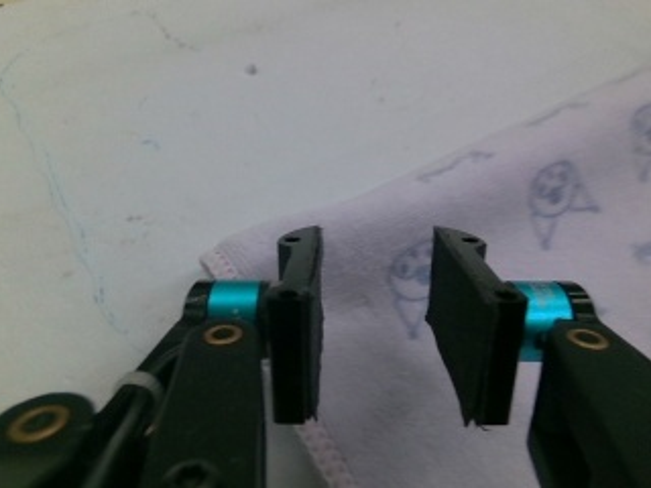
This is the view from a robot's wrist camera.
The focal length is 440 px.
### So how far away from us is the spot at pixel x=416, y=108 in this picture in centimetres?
19.1

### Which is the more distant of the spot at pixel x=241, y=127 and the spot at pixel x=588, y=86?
spot at pixel x=588, y=86

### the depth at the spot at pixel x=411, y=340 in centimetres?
10.1

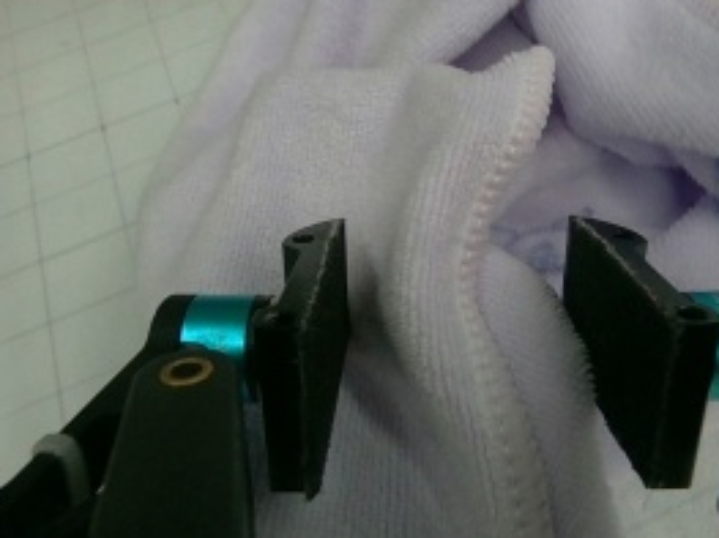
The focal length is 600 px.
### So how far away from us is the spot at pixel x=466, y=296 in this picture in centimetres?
8.8

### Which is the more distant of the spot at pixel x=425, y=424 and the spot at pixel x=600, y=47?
spot at pixel x=600, y=47

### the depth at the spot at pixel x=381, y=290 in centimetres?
9.7

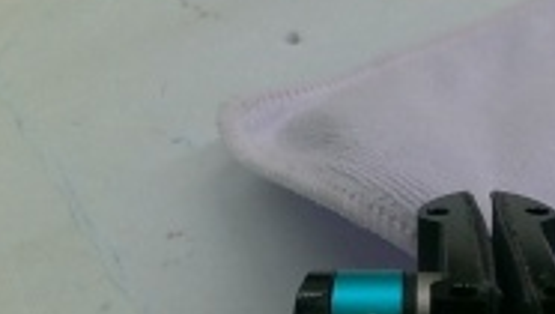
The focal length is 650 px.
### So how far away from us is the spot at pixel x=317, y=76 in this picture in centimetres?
22.8

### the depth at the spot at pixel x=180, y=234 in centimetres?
19.0

